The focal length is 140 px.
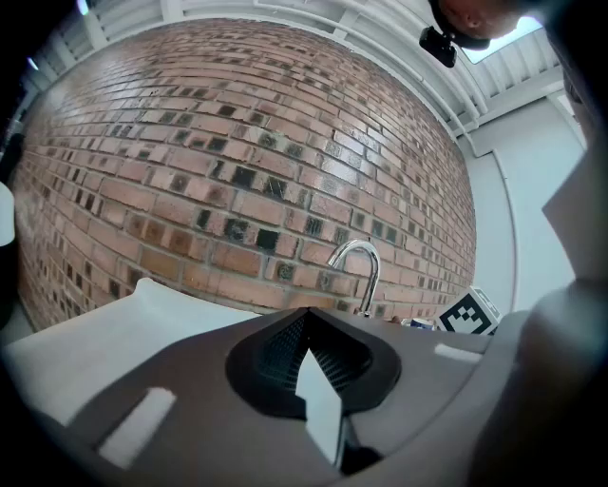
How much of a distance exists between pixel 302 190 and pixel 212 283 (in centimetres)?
30.2

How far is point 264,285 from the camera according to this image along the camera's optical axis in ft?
1.009

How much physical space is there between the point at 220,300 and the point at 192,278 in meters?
0.079

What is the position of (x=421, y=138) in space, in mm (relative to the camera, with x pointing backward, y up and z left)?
(-573, 589, -666)

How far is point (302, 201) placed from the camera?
1.126ft

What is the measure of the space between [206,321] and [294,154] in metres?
0.447

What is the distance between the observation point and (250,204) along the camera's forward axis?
1.003 ft

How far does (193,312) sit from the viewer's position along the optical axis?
0.787ft

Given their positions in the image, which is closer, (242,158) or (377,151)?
(242,158)

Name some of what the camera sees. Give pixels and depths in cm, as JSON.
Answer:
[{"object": "chrome gooseneck faucet", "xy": [374, 267], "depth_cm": 30.7}]

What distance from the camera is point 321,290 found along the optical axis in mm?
348

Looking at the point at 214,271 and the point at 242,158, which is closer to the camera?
the point at 214,271

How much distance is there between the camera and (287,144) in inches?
13.27

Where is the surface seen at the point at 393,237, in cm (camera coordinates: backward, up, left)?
(-43.3, 1.4, -29.8)

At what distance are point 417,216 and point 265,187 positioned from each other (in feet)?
1.877

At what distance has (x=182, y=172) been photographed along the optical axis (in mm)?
258

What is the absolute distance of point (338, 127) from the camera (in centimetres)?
39.0

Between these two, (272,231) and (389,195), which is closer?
(272,231)
